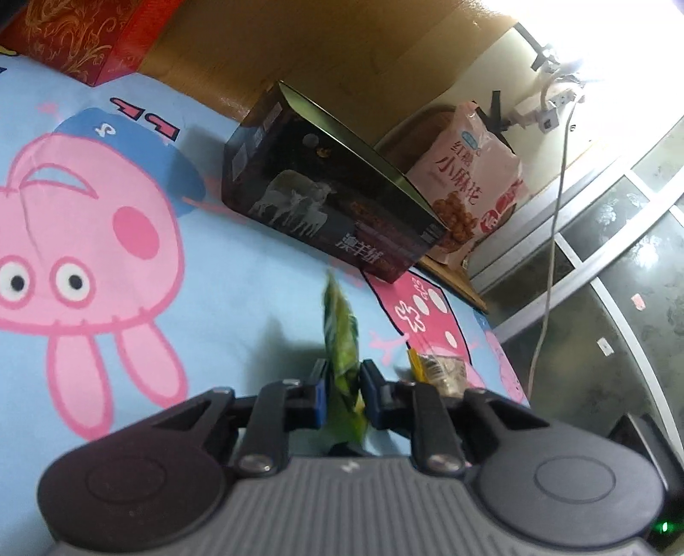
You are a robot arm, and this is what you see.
the cartoon-printed blue cloth @ (240, 274) camera distance (cm)	18.5
nearer to lens (the green snack packet / point (495, 455))	point (495, 455)
range to point (299, 158) (cm)	20.5
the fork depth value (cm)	no fork in view
point (239, 299) distance from lens (cm)	17.3
